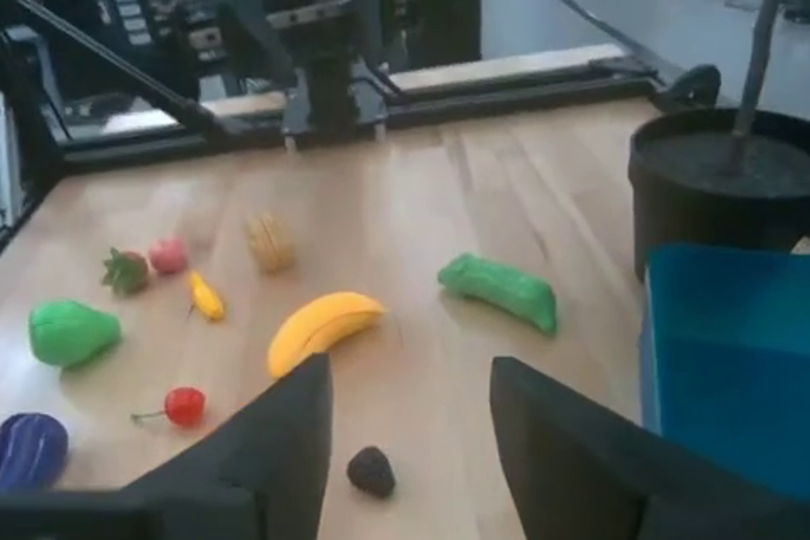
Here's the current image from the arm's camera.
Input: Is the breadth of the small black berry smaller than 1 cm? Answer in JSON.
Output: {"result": false}
